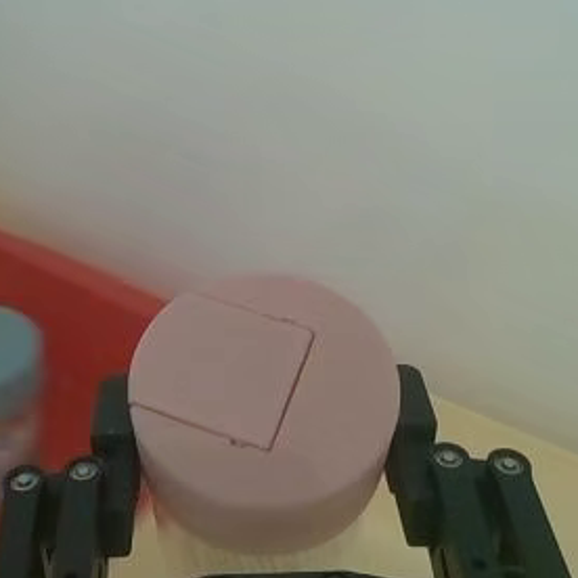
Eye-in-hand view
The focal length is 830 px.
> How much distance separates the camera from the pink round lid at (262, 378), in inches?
6.2 in, roughly.
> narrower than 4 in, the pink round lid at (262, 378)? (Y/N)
Y
